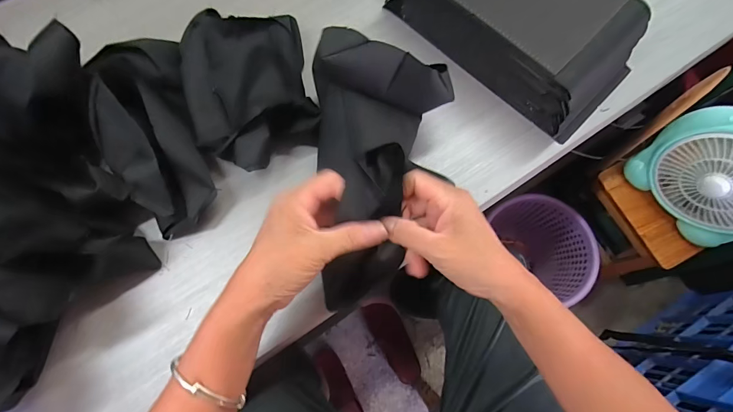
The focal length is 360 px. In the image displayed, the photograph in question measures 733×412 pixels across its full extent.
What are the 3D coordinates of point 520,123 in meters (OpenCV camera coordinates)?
(0.195, -0.105, 0.458)

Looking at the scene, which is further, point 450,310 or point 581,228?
point 581,228

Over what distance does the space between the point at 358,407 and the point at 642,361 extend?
2.270 feet

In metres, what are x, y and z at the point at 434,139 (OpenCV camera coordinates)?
(0.084, -0.083, 0.449)

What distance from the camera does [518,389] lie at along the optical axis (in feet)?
1.42

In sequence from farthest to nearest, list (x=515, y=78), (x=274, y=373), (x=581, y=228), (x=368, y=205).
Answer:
(x=581, y=228) → (x=274, y=373) → (x=515, y=78) → (x=368, y=205)

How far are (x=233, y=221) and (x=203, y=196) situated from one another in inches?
1.79

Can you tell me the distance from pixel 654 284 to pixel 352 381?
0.96m

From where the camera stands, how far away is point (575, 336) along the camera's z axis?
29.5cm

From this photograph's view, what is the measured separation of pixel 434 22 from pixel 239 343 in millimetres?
420

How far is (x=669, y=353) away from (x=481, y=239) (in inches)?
31.89

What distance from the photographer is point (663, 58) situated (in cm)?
47.6

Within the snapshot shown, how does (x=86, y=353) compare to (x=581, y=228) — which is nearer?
(x=86, y=353)

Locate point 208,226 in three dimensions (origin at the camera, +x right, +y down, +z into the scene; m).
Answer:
(-0.181, 0.024, 0.413)

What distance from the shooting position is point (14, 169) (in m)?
0.34

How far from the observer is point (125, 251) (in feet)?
1.19

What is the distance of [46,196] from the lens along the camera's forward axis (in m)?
0.35

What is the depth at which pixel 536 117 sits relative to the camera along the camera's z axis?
1.427 ft

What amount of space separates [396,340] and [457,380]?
50.9 cm

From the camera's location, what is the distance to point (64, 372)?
0.36 metres

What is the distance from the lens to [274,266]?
0.889ft

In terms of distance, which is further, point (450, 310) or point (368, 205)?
point (450, 310)

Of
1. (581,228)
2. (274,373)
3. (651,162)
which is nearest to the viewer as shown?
(274,373)
